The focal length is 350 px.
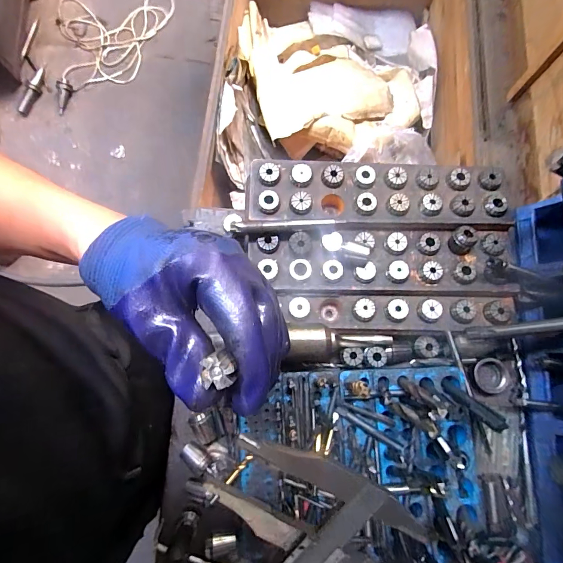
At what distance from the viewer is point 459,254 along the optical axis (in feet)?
1.63

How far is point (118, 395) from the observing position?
0.36 meters

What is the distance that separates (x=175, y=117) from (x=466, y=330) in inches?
58.18

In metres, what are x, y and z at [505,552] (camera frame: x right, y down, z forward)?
(0.292, 0.354, 0.462)

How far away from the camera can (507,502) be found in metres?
0.48

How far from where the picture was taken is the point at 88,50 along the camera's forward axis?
58.30 inches

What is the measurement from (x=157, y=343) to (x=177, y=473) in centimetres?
36.4

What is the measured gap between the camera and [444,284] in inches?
19.04

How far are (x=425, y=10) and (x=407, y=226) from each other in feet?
3.03

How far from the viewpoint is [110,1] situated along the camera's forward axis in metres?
1.48

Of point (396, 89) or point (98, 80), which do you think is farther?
point (98, 80)

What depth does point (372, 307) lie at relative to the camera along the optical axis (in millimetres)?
486

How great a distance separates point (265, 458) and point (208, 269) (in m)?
0.37

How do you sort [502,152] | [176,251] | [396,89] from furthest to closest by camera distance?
[396,89] → [502,152] → [176,251]

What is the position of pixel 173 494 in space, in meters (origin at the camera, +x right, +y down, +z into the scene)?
(-0.144, 0.284, 0.471)

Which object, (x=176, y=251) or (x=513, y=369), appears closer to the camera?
(x=176, y=251)

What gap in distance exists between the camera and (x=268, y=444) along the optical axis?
0.47 m

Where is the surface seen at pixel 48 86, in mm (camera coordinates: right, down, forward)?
(-952, -796, 1448)

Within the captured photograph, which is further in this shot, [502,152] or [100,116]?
[100,116]

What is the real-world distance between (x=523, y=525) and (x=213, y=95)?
0.89 m

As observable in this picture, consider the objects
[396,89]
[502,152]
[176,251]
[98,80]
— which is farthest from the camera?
[98,80]

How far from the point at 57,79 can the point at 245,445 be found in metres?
1.65

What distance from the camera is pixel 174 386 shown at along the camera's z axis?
199 millimetres
